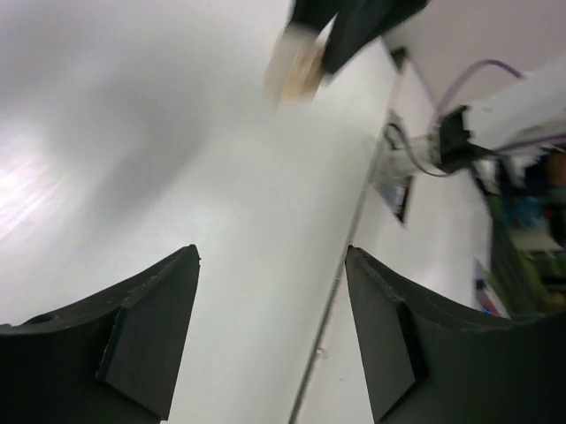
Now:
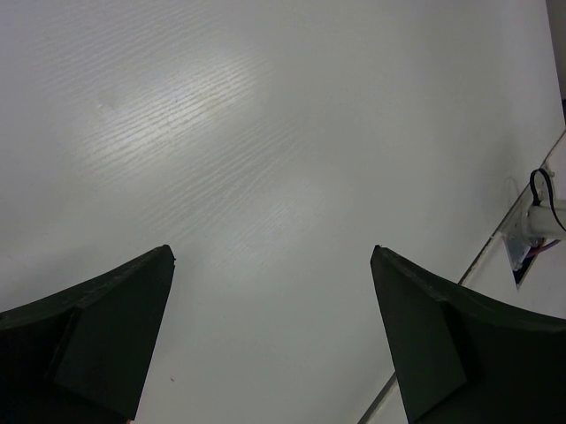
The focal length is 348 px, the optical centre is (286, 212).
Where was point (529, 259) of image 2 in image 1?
[404, 198]
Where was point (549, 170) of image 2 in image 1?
[397, 117]
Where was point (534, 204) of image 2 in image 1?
[393, 149]
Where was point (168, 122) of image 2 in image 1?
out of view
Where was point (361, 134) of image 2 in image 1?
[193, 138]
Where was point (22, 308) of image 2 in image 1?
on the gripper
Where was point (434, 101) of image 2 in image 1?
[263, 85]
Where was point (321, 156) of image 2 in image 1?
[154, 173]
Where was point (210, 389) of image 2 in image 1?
out of view
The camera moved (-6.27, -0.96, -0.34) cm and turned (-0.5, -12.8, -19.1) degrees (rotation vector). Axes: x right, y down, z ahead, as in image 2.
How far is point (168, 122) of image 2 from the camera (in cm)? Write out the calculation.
Same point in image 1: out of view, so can't triangulate
Depth ≈ 24.6 cm
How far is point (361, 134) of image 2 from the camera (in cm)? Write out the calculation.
Same point in image 1: (193, 138)
Lens distortion: small
With the camera's turn undone = (193, 138) rotated by (0.5, 12.8, 19.1) degrees = (300, 124)
Disparity in x = 300 − 361 = -61 px
Pixels from centre = 300 − 286 = 14 px
Depth = (focal length × move right − pixels from centre × move ahead) / disparity = (348 × (-6.27) − 14 × (-0.34)) / (-61) = (-2181.96 − (-4.76)) / (-61) = -2177.2 / (-61) = 35.7 cm
